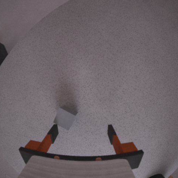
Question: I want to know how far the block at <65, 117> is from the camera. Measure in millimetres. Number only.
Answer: 135

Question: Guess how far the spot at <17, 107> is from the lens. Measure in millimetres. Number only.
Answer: 165

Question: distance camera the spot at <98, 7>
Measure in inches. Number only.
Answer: 6.7

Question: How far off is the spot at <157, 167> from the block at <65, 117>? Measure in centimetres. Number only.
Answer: 26.4

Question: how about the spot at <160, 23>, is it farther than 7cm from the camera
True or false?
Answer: True.

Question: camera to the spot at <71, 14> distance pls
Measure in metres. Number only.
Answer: 0.171

